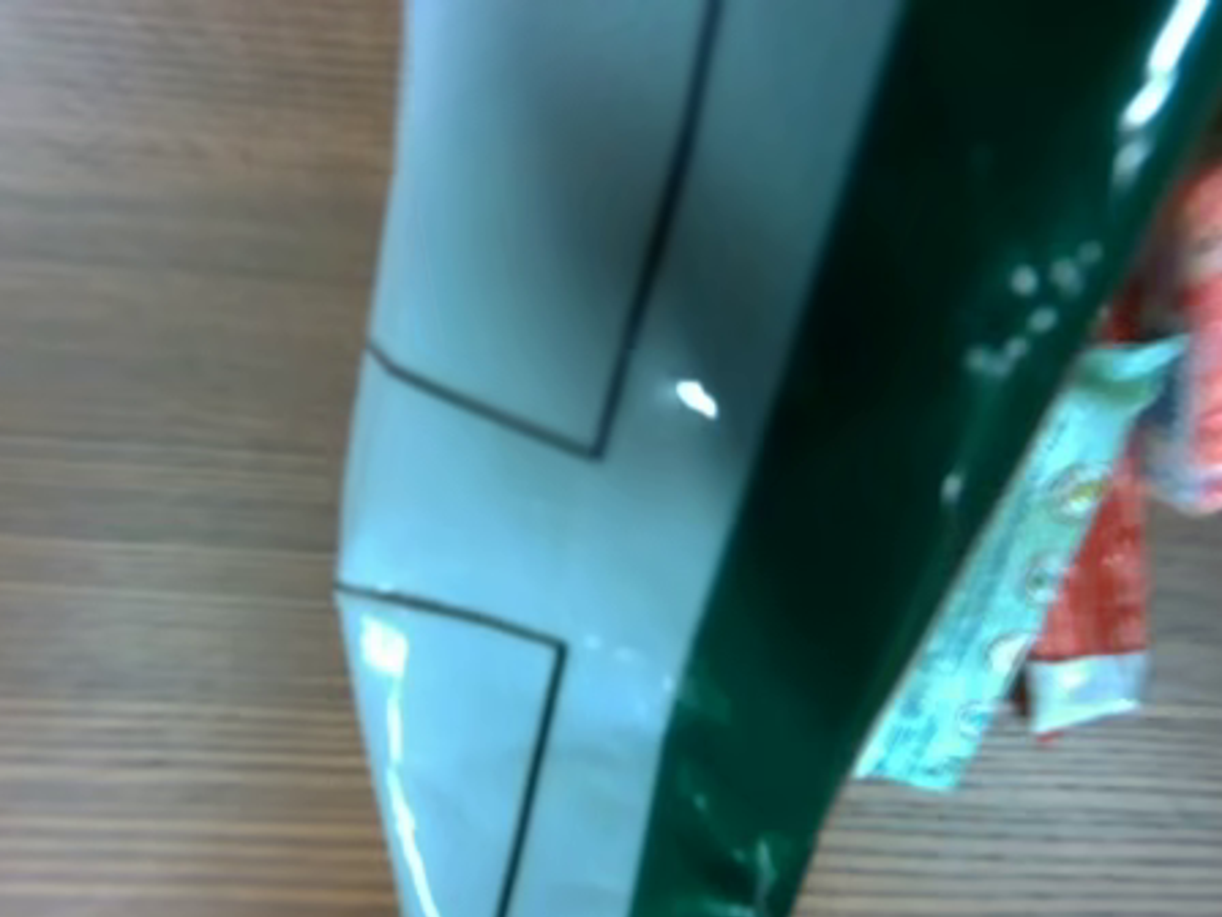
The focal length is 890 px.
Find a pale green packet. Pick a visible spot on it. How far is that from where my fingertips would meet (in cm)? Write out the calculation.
Where the fingertips would meet: at (578, 813), depth ≈ 9.5 cm
Pale green packet: at (931, 724), depth ≈ 19.0 cm
Forward = object depth - fingertip depth = 19.0 - 9.5 = 9.5 cm
Right of the fingertips ≈ 7.6 cm
Down from the fingertips ≈ 1.6 cm
Straight-line distance = √(forward² + right² + down²) = √(9.5² + 7.6² + 1.6²) = 12.3 cm
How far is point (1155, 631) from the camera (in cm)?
22.8
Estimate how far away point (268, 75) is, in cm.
16.8
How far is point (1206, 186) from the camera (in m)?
0.154
